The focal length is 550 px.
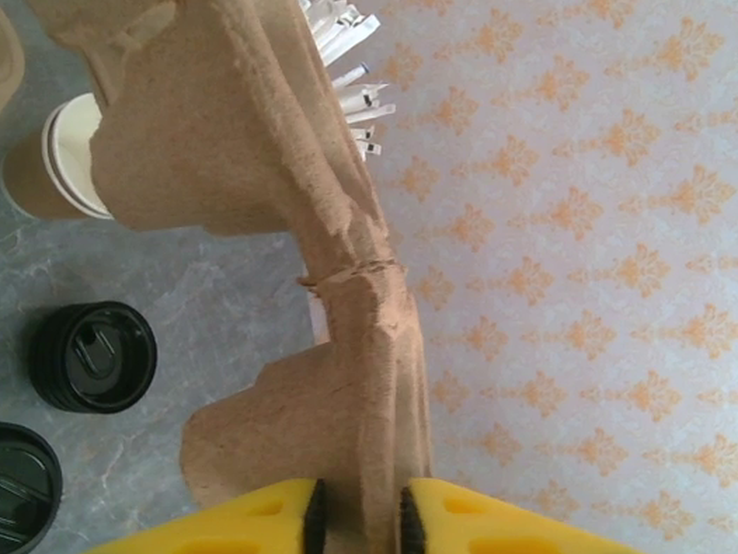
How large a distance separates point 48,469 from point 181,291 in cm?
25.6

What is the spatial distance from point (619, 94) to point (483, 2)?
0.189 m

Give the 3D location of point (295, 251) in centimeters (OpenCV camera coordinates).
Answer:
(-9.9, -3.3, 73.7)

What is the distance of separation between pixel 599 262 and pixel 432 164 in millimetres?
232

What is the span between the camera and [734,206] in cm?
55.5

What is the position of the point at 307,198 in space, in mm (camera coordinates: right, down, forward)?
(-9, -12, 86)

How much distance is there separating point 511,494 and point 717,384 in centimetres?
28.2

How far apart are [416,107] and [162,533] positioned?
68.7 centimetres

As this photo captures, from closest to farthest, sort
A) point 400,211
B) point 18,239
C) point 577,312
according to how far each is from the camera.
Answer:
1. point 18,239
2. point 577,312
3. point 400,211

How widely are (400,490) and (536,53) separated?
2.079 feet

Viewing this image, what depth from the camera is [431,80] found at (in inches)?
27.13

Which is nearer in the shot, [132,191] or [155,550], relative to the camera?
[155,550]

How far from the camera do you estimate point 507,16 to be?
0.635m

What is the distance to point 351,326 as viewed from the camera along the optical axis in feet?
0.294

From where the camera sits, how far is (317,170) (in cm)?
8.5

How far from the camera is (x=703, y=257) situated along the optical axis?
57.5 cm

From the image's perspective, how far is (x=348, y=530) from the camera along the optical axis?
3.43 inches

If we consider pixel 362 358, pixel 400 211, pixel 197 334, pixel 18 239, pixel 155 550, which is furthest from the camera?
pixel 400 211

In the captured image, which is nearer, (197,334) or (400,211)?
(197,334)

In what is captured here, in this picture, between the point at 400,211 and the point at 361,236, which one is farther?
the point at 400,211

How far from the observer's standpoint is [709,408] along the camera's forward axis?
59.2 cm

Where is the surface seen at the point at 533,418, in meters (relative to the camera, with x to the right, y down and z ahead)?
(0.205, 0.177, 0.686)

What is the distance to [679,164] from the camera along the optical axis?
22.56 inches
